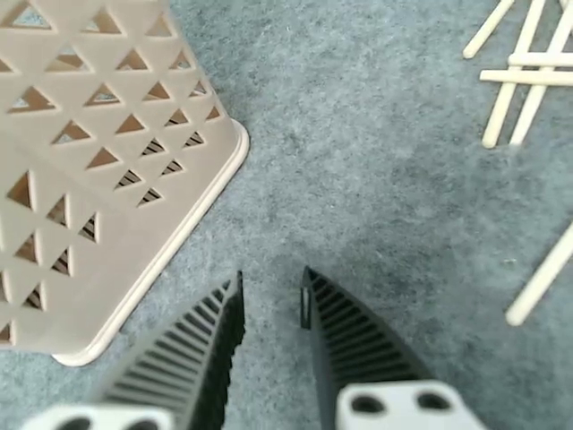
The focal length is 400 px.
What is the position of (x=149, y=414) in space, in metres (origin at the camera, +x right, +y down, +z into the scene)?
(-0.023, 0.034, 0.070)

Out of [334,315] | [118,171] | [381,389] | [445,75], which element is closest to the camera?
[381,389]

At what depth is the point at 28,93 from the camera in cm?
11.1

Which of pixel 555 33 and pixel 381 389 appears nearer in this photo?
pixel 381 389

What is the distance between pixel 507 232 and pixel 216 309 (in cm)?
11.2

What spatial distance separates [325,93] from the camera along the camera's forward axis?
0.647 ft

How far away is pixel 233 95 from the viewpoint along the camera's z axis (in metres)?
0.212

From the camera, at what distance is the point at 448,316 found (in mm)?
147

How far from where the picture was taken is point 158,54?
13.5 centimetres

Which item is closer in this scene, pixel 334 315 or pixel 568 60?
pixel 334 315

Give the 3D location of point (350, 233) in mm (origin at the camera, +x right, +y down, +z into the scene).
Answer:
(28, 8, 168)

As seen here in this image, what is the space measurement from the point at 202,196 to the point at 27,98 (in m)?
0.082

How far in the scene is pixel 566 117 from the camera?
16.4 cm

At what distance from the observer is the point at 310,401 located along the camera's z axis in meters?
0.147

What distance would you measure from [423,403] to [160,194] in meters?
0.124

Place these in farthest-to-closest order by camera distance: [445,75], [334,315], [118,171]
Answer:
1. [445,75]
2. [118,171]
3. [334,315]

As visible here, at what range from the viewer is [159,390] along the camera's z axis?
8.0 centimetres

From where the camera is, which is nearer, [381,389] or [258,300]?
[381,389]

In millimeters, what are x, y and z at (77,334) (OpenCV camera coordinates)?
(-81, 48, 161)

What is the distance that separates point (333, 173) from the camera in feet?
0.590

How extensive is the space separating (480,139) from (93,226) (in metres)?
0.156

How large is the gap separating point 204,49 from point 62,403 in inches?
7.44

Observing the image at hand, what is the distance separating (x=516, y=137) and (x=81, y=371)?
0.680ft
